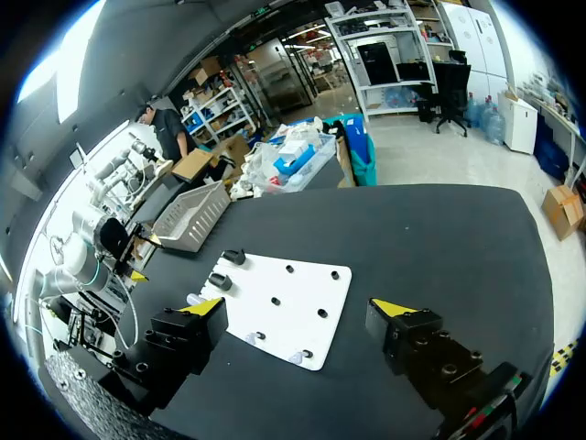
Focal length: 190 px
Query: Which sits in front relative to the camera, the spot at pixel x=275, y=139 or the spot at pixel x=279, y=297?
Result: the spot at pixel x=279, y=297
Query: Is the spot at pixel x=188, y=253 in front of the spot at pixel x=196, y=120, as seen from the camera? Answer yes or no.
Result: yes
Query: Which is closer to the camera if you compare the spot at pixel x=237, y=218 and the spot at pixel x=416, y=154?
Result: the spot at pixel x=237, y=218
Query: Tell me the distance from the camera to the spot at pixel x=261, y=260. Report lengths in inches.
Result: about 14 inches
